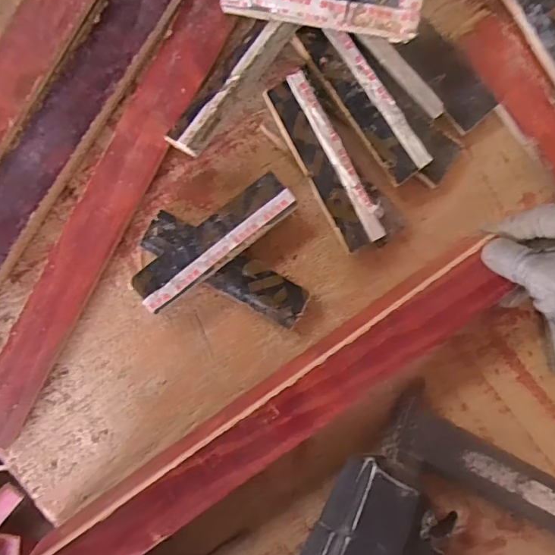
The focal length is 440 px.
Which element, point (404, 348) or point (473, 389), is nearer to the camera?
point (404, 348)

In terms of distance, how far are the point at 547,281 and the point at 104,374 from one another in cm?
39.2

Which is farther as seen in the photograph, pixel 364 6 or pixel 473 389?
pixel 473 389

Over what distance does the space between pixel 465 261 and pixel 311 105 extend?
0.19 m

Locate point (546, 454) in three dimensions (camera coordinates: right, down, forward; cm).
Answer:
(26.4, 17.5, 43.2)

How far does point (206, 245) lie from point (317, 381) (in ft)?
0.51

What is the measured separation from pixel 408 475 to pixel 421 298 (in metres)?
0.15

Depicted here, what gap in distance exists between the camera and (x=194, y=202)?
429 mm

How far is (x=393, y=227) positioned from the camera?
0.42 metres

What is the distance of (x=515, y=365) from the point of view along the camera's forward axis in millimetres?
438

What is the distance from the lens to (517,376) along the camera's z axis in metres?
0.44

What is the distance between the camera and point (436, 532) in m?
0.38

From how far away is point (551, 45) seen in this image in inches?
16.09

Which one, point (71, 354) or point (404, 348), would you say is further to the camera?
point (71, 354)

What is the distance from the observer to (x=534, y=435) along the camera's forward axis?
1.425 ft

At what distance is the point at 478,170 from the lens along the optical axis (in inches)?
16.86

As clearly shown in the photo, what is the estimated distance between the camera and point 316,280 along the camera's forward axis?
43.0 cm

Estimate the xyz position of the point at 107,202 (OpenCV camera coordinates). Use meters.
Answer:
(-0.160, -0.070, 0.416)

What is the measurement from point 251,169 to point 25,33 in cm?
21.8

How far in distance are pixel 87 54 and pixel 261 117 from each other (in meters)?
0.16

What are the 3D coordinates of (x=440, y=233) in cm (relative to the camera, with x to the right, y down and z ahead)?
(15.7, -4.2, 43.4)
